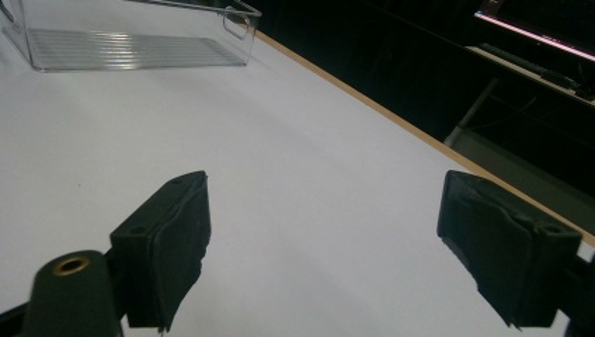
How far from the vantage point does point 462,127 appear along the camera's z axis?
5.099ft

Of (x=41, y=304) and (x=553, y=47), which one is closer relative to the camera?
(x=41, y=304)

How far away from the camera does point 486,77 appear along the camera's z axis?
143.0 centimetres

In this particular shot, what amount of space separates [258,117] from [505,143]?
169.8 centimetres

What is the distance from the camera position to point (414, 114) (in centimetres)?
176.4

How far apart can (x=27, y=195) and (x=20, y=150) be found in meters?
0.043

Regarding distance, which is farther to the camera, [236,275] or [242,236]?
[242,236]

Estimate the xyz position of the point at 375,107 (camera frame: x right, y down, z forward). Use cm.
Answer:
(14.2, -11.0, 55.3)

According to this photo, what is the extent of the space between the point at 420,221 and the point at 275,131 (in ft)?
0.546

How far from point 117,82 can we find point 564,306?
0.347 metres

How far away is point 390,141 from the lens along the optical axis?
40.0 centimetres

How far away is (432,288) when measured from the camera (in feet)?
0.714

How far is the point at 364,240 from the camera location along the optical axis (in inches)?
9.23

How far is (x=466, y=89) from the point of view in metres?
1.529

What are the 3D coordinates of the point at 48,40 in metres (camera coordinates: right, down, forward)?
(-0.226, -0.117, 0.276)

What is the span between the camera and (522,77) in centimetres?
93.1

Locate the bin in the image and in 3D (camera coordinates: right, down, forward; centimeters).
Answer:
(132,45), at (-18.5, -13.8, 34.1)

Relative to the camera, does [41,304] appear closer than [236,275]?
Yes
